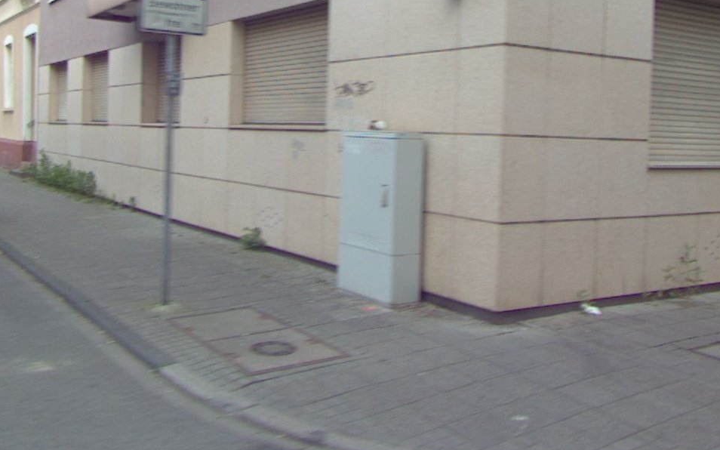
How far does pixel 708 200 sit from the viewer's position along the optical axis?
7.72 m

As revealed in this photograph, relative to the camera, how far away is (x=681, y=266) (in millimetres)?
7575

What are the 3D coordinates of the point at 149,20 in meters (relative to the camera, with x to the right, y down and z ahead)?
(-1.76, -1.64, 5.94)

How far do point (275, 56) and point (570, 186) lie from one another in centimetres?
396

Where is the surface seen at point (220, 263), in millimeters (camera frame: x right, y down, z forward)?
(-1491, 395, 7830)

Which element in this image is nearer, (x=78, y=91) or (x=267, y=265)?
(x=267, y=265)

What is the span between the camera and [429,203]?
6.51 meters

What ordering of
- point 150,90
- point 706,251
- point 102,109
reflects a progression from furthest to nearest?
point 102,109 → point 150,90 → point 706,251

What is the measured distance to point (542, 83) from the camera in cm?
613

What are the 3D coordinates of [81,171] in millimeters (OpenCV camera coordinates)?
(-5562, -1006, 14241)

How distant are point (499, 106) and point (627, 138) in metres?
1.63

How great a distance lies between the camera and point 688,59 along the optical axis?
775cm

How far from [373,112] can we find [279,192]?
6.05 ft

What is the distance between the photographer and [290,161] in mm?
8219

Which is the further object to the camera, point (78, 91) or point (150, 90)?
point (78, 91)

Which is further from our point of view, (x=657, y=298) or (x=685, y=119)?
(x=685, y=119)

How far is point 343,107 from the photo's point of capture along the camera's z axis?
7.43m

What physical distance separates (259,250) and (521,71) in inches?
153

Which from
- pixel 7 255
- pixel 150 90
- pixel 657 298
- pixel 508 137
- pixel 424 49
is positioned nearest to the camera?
pixel 508 137

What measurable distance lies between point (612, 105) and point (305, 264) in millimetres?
3290

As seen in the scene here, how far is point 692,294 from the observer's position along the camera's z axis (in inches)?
292

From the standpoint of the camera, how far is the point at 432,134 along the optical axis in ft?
21.0

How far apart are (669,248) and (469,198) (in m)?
2.37
